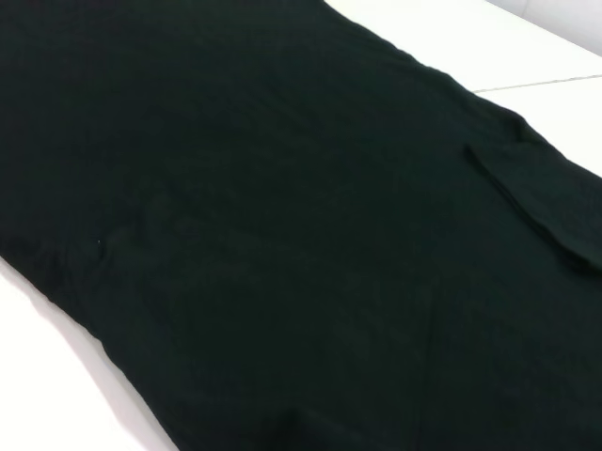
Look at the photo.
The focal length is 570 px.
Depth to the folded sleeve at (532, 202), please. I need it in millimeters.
460
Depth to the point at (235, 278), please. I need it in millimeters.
312
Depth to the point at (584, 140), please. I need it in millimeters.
590
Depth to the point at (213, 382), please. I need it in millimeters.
256
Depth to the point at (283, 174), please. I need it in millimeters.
410
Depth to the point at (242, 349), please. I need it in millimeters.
274
